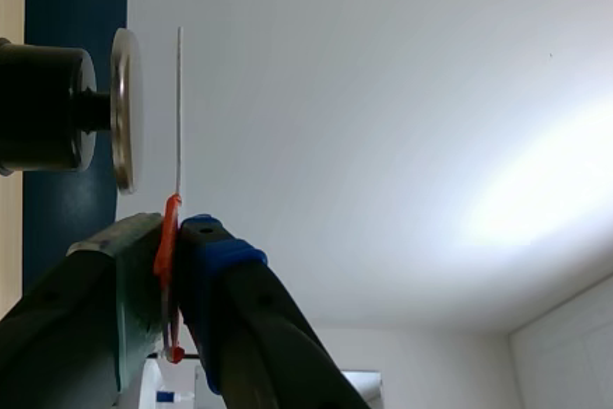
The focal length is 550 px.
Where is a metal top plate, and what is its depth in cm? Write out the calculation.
Position in the image: (122, 112)
Edges: (125, 28), (125, 192)
Size in the image = 192 - 28 = 164 px
Physical size ≈ 4.5 cm
Distance = focal length · physical size / size in the image = 550 · 4.5 / 164 = 15.1 cm
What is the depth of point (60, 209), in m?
0.584
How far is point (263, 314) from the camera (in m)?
0.088
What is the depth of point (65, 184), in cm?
58.6
